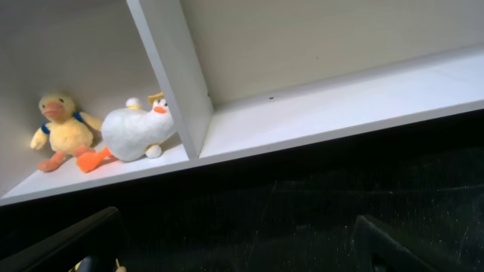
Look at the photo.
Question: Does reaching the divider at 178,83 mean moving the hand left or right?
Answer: Left

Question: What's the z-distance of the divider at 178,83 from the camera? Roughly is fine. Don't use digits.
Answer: Twelve inches

